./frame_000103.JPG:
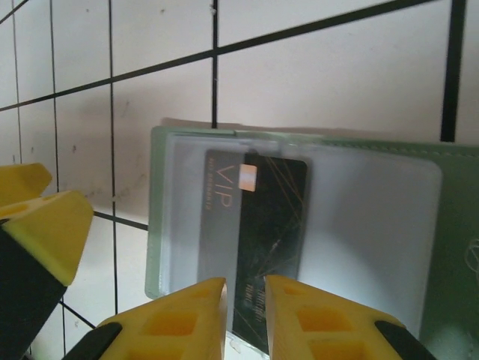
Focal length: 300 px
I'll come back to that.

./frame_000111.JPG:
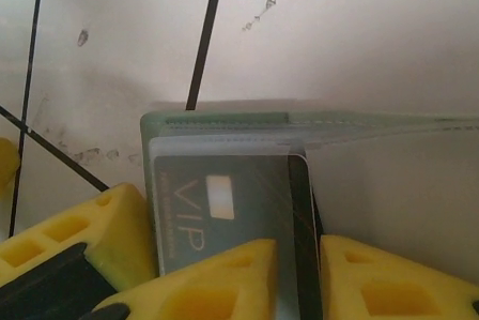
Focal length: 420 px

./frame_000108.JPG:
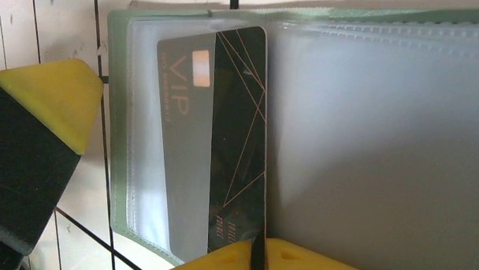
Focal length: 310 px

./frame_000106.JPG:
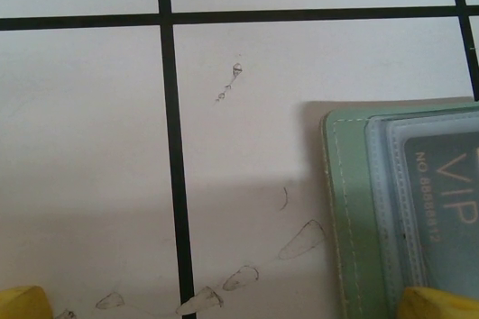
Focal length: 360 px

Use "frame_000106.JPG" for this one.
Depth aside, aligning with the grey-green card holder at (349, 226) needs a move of 0.035 m to the right and 0.016 m up.
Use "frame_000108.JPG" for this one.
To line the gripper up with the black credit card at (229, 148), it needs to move 0.009 m to the left.
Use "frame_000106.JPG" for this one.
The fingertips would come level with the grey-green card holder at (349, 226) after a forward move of 0.013 m.
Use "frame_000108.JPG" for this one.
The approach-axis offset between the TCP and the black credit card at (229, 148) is 0.021 m.
